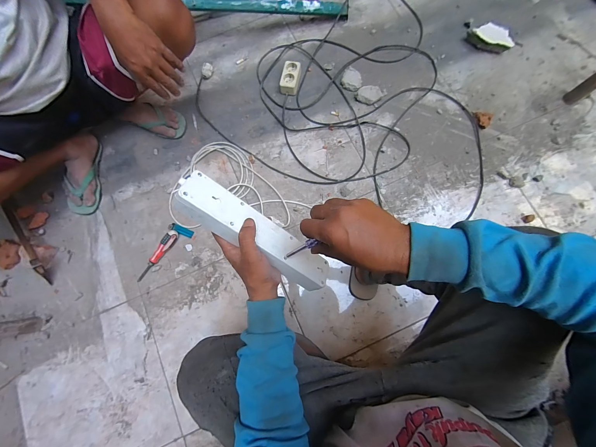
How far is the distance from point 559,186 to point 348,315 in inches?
30.38

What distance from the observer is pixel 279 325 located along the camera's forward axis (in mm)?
371

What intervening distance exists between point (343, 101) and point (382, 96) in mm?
131

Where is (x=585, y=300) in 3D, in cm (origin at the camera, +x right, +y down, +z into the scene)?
(24.6, 6.6, 21.7)

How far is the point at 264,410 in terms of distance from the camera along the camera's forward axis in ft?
1.087

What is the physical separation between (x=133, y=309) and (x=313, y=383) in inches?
24.03

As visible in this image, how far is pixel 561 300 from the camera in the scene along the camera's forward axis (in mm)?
227

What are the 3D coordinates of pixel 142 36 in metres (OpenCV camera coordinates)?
(-0.300, -0.361, 0.490)

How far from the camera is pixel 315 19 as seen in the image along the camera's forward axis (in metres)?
0.963

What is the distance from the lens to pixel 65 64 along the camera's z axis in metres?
0.607

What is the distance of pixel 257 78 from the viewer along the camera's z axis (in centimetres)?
90.9

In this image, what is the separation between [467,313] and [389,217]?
0.663 ft

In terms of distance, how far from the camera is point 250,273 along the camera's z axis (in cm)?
35.7

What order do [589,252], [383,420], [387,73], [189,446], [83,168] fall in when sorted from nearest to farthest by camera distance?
[589,252] → [383,420] → [189,446] → [83,168] → [387,73]

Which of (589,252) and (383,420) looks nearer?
(589,252)

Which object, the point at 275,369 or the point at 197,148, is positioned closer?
the point at 275,369

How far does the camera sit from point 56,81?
603mm

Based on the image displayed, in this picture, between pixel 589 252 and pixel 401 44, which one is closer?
pixel 589 252

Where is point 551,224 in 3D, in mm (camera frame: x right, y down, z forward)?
(760, 3, 760)

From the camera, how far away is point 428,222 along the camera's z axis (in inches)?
30.56

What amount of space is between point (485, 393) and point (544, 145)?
87.6cm

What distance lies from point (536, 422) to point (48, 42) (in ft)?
3.814

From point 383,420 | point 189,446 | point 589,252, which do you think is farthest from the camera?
point 189,446
